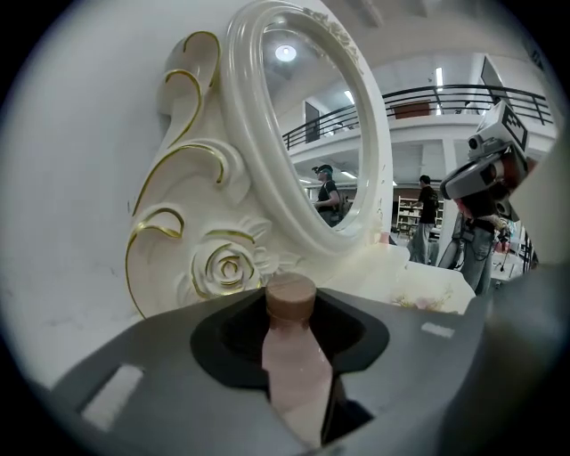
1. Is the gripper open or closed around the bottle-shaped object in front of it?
Closed around the object
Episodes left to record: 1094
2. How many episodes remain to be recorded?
1094 episodes
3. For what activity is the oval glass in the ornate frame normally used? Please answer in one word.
Grooming
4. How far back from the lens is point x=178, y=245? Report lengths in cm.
8.7 centimeters, roughly.
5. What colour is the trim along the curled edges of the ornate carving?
The trim along the curled edges is gold.
